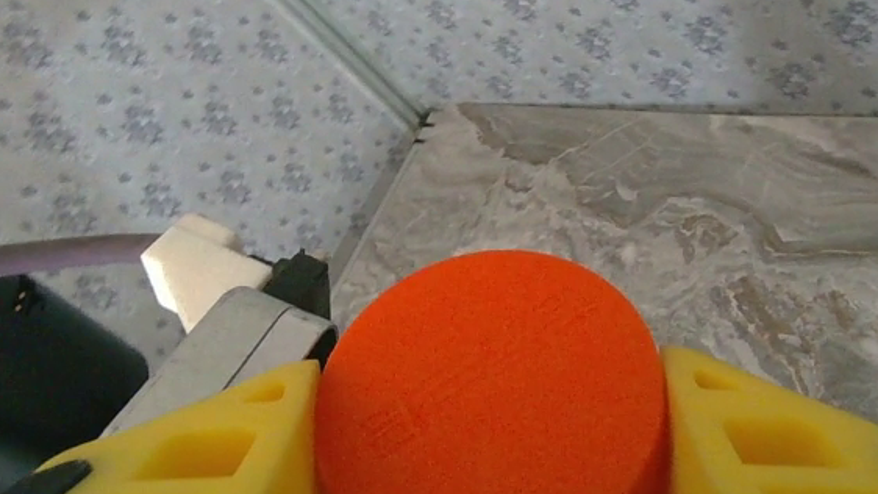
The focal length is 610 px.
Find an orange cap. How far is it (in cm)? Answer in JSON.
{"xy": [489, 404], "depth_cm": 7.9}
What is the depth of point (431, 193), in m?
0.79
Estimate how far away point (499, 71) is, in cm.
75.3
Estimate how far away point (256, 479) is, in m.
0.06
